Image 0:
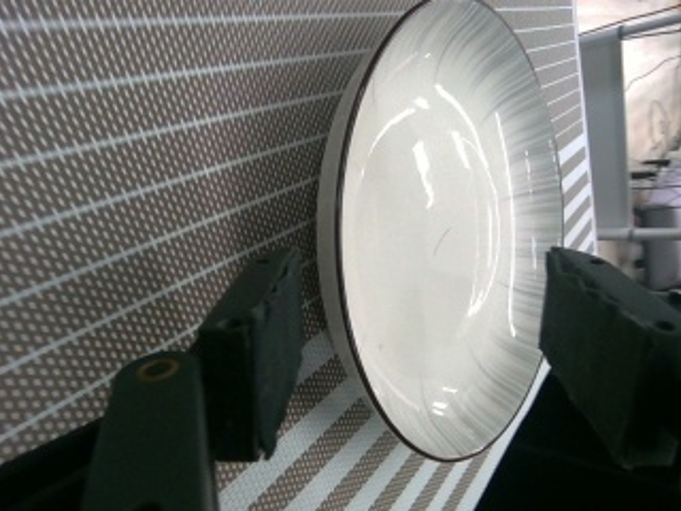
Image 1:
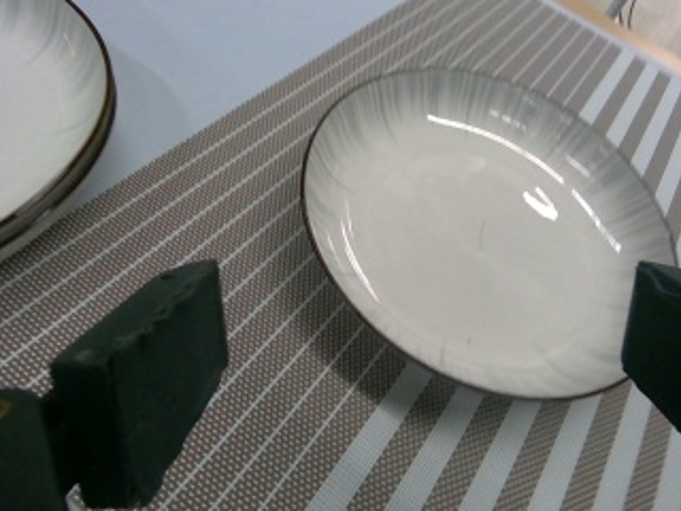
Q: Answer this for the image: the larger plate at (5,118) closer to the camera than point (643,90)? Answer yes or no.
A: yes
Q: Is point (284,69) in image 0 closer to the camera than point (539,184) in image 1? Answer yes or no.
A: yes
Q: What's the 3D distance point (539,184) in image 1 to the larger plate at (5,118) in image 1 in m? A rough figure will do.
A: roughly 0.26 m
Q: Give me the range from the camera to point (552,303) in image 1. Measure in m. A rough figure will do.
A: roughly 0.21 m
